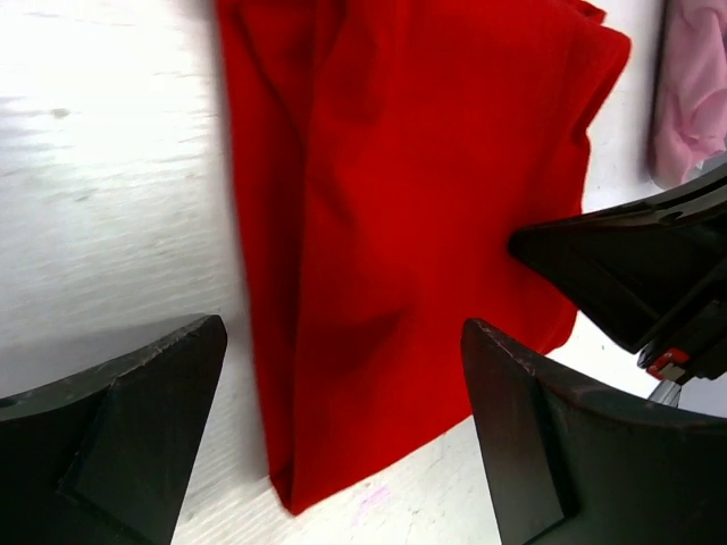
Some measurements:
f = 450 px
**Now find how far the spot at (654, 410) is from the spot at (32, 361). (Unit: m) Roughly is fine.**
About 0.14 m.

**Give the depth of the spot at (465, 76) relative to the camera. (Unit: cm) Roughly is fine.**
About 16 cm.

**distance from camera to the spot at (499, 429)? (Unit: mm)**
About 109 mm.

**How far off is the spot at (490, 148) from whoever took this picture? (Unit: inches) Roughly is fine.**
About 7 in.

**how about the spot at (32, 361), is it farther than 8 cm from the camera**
Yes.

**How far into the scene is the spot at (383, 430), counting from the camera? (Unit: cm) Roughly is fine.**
About 19 cm.

